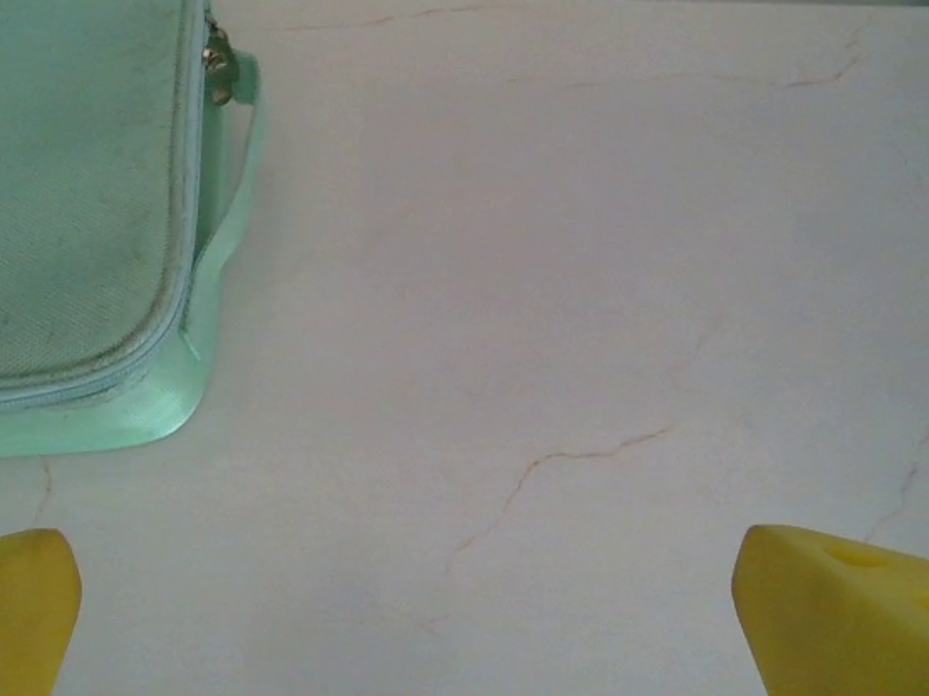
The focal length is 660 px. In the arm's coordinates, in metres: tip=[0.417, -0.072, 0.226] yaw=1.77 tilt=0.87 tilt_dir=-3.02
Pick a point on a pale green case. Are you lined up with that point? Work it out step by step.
Pale green case: at (51, 213)
Going straight down, the gripper lands at: (361, 594)
Offset right in the picture: about -0.119 m
Offset up in the picture: about 0.128 m
Picture right, in the arm's axes = (cos(yaw), sin(yaw)) = (cos(1.77), sin(1.77)) = (-0.198, 0.980)
Picture up, in the arm's axes = (-sin(yaw), cos(yaw)) = (-0.980, -0.198)
Move = offset right * picture right + offset up * picture up = -0.119 * (-0.198, 0.980) + 0.128 * (-0.980, -0.198) = (-0.102, -0.142) m
New position = tip + move = (0.417, -0.072) + (-0.102, -0.142) = (0.315, -0.214) m
Length of the move = sqrt((-0.102)^2 + (-0.142)^2) = 0.175 m
Lined up (within 0.02 m)? 0.175 >= 0.02, so no
